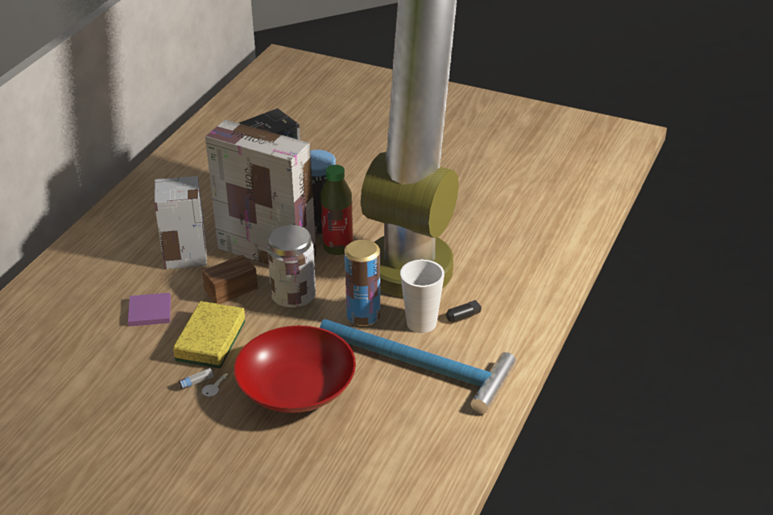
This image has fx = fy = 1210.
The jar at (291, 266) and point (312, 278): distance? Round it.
Roughly 5 centimeters.

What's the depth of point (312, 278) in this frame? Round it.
I'd say 190 centimeters.

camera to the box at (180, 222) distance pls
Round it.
Estimated at 194 centimeters.

